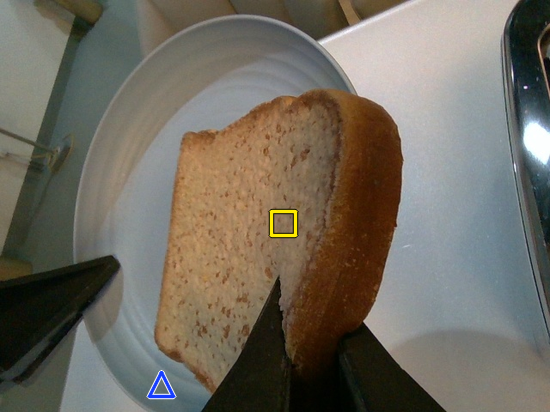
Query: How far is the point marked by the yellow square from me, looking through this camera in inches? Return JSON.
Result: {"result_in": 4}
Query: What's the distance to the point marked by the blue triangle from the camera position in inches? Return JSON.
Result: {"result_in": 7}
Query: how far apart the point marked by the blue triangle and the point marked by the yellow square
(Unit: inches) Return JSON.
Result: {"result_in": 6}
